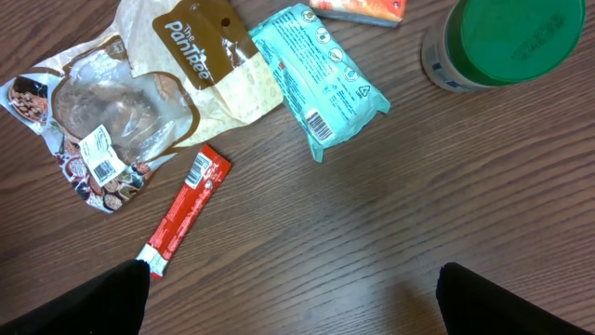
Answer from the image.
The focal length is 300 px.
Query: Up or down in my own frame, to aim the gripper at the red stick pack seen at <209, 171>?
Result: To aim directly at the red stick pack seen at <209, 171>, the end effector must shift, in its own frame, down.
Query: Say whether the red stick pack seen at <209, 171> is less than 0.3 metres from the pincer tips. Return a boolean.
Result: true
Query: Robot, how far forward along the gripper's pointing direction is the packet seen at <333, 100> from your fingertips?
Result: The forward distance from the fingertips along the gripper's axis to the packet seen at <333, 100> is 179 millimetres.
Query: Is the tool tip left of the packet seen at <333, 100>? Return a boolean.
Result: true
